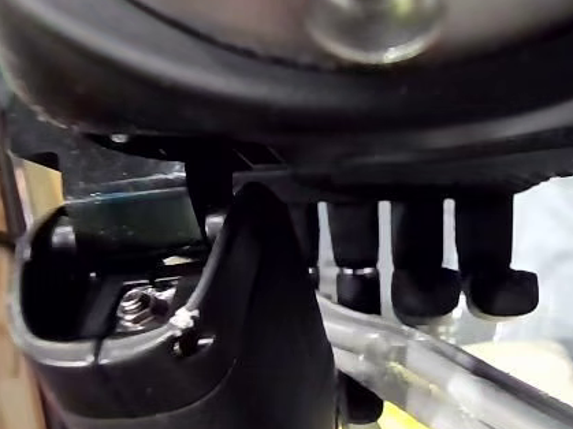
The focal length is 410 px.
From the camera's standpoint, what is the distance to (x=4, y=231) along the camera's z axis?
1.823 ft

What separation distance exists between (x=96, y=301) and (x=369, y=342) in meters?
0.074

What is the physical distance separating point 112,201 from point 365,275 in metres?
0.085

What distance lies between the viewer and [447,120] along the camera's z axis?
0.173 feet

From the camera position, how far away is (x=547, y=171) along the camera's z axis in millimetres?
68

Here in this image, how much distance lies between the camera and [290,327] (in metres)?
0.072

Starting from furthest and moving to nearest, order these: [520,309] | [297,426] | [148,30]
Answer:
[520,309] → [297,426] → [148,30]

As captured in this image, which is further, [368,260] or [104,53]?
[368,260]

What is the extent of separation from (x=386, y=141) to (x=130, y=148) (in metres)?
0.037

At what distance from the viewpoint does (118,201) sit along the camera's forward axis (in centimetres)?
6.6

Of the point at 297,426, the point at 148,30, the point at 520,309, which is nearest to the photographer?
the point at 148,30

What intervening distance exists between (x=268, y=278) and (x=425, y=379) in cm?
6.4

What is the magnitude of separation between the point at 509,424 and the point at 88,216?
0.102 meters

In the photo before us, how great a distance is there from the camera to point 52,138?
0.069 metres

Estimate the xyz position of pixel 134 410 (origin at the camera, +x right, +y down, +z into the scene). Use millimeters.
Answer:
(-20, 26, 55)

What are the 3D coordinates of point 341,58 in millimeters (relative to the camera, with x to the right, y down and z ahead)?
(7, -18, 49)

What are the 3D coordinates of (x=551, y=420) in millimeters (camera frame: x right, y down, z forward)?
(64, 50, 89)

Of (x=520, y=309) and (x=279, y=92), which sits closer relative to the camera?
(x=279, y=92)

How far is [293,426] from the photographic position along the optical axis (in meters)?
0.069

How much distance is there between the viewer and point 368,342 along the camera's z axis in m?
0.112

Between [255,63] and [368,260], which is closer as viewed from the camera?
[255,63]

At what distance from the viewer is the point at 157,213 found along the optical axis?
66 mm

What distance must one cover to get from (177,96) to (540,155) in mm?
52
